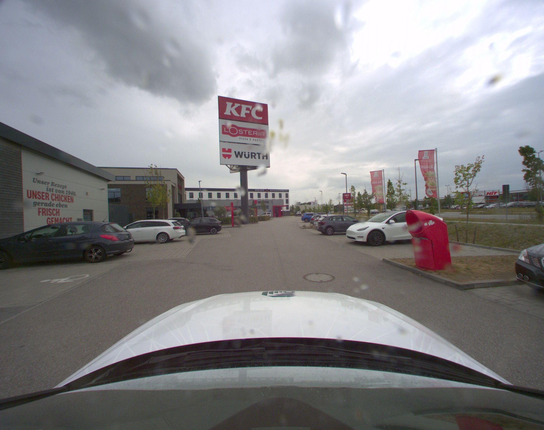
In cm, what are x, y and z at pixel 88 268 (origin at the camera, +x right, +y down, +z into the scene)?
(-581, 168, 633)

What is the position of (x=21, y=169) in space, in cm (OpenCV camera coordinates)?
(-1335, -229, 1070)

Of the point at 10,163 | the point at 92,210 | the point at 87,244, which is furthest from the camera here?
the point at 92,210

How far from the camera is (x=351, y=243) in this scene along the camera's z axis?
1017 cm

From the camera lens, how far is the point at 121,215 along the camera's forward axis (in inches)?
860

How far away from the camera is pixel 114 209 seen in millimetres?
20371

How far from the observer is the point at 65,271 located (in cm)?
608

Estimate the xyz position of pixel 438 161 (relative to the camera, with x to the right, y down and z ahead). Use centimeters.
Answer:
(1329, -417, 1661)

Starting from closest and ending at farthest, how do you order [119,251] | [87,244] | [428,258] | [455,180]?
[428,258]
[87,244]
[119,251]
[455,180]

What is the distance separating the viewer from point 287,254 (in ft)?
25.9

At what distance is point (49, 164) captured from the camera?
41.8ft

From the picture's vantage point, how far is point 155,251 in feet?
31.6

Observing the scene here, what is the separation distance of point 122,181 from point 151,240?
22.6m

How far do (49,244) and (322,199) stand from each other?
1637 inches

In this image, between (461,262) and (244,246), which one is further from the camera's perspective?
(244,246)

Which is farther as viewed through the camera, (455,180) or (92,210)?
(92,210)

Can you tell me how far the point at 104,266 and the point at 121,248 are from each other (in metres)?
0.97

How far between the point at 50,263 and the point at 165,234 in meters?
5.56

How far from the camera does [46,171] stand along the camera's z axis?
12462 millimetres

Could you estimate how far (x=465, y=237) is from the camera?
15.7 m

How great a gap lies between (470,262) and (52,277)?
11.4m

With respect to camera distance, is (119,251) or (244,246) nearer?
(119,251)

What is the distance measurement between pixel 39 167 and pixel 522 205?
69.3m
